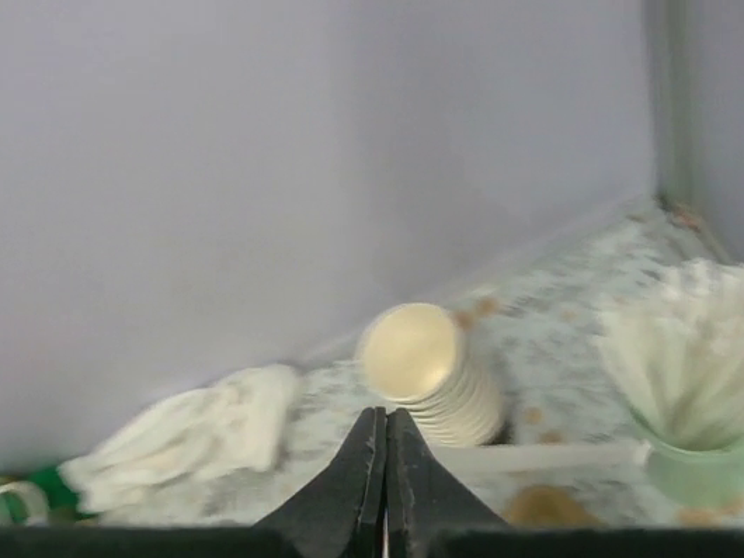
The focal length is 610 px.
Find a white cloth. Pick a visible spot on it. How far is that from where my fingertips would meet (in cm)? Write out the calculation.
Where the fingertips would meet: at (387, 419), depth ~ 14.9 cm
White cloth: at (204, 435), depth ~ 80.6 cm
Ahead = object depth - fingertip depth = 80.6 - 14.9 = 65.7 cm
Right of the fingertips ~ -24.7 cm
Down from the fingertips ~ 10.2 cm
Straight-line distance = sqrt(ahead**2 + right**2 + down**2) = sqrt(65.7**2 + (-24.7)**2 + 10.2**2) = 70.9 cm
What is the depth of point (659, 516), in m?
0.58
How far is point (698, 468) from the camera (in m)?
0.48
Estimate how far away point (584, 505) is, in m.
0.62
